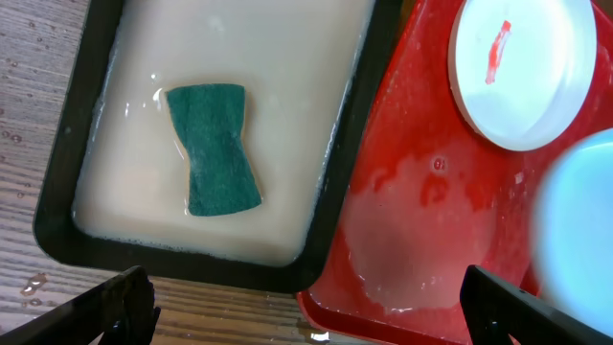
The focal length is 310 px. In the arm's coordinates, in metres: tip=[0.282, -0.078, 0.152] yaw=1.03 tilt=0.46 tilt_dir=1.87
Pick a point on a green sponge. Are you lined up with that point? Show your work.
Green sponge: at (207, 105)
Where the gripper would land: (243, 193)
Gap right in the picture ~ -0.025 m
Gap up in the picture ~ 0.067 m
Picture right, in the arm's axes = (cos(yaw), sin(yaw)) = (cos(1.03), sin(1.03)) = (0.515, 0.857)
Picture up, in the arm's axes = (-sin(yaw), cos(yaw)) = (-0.857, 0.515)
Move = gap right * picture right + gap up * picture up = -0.025 * (0.515, 0.857) + 0.067 * (-0.857, 0.515) = (-0.070, 0.013) m
Goal = tip + move = (0.282, -0.078) + (-0.070, 0.013) = (0.212, -0.065) m
Distance to move = sqrt((-0.070)**2 + 0.013**2) = 0.071 m
Lined up (within 0.02 m)? 0.071 >= 0.02, so no
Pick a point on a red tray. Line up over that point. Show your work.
Red tray: at (437, 207)
Where the gripper would land: (243, 193)
Gap right in the picture ~ 0.192 m
Gap up in the picture ~ -0.025 m
Picture right, in the arm's axes = (cos(yaw), sin(yaw)) = (cos(1.03), sin(1.03)) = (0.515, 0.857)
Picture up, in the arm's axes = (-sin(yaw), cos(yaw)) = (-0.857, 0.515)
Move = gap right * picture right + gap up * picture up = 0.192 * (0.515, 0.857) + (-0.025) * (-0.857, 0.515) = (0.120, 0.152) m
Goal = tip + move = (0.282, -0.078) + (0.120, 0.152) = (0.402, 0.074) m
Distance to move = sqrt(0.120**2 + 0.152**2) = 0.194 m
Lined up before the move (within 0.02 m)? 0.194 >= 0.02, so no
